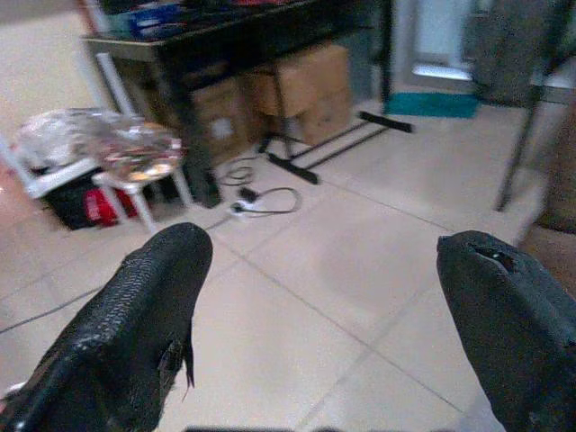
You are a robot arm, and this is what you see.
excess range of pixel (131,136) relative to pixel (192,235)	1192 mm.
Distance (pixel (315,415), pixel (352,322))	271 mm.
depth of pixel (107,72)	1449 mm.
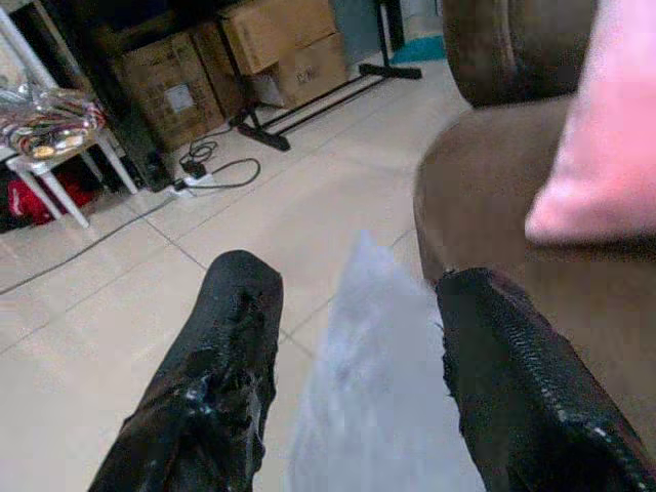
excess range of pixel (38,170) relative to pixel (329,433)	948 mm.
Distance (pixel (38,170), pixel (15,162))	164 mm.
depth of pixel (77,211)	1368 mm.
